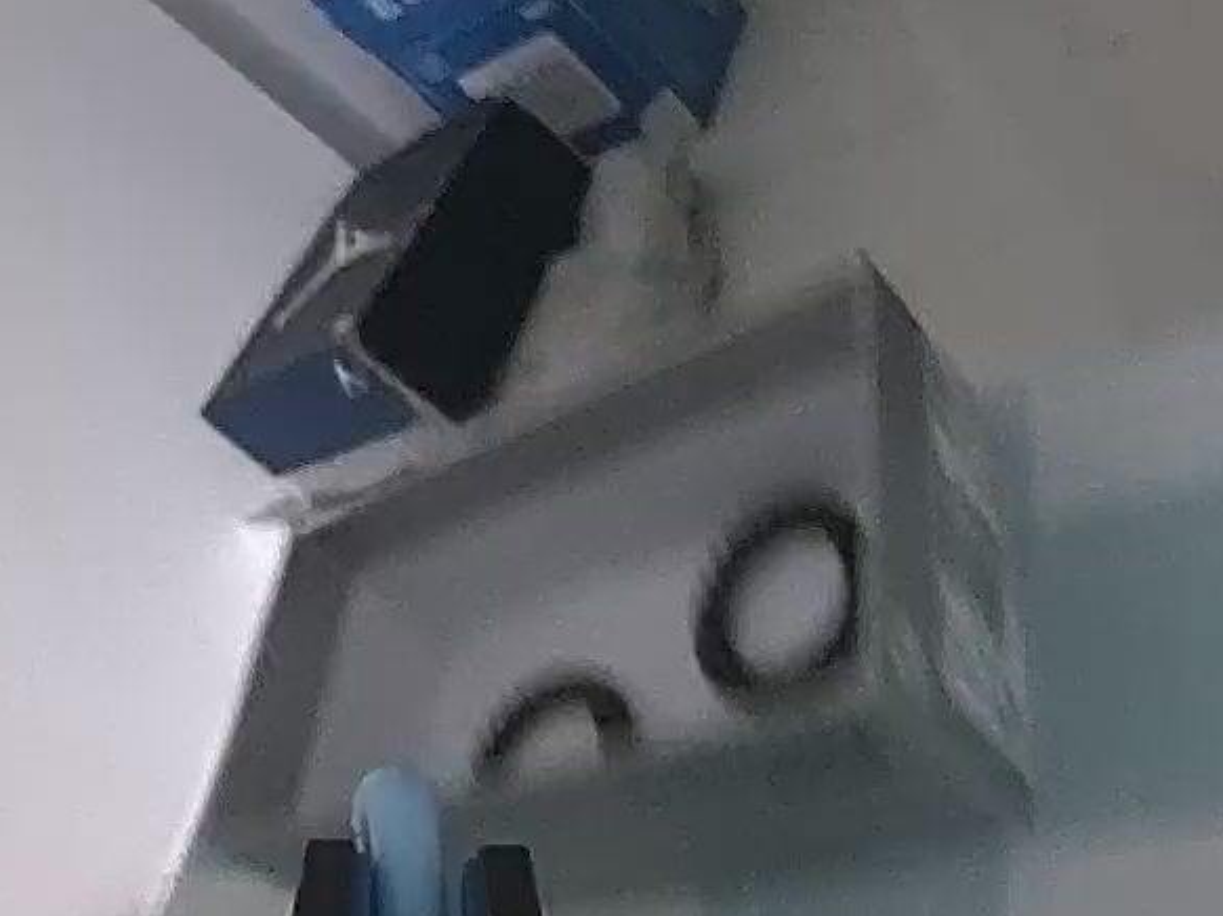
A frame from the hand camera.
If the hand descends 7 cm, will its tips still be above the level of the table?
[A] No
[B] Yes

[B] Yes

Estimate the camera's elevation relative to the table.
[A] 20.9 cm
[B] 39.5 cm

[A] 20.9 cm

